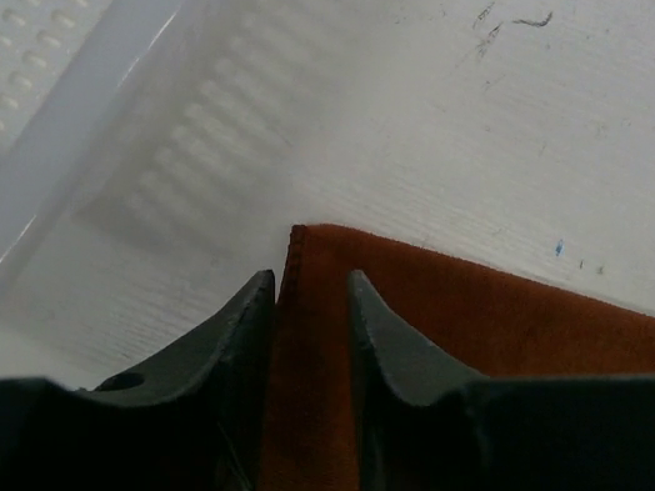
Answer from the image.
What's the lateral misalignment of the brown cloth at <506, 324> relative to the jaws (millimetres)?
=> right: 71 mm
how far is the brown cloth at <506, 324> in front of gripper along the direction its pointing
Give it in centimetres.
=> 0.6 cm
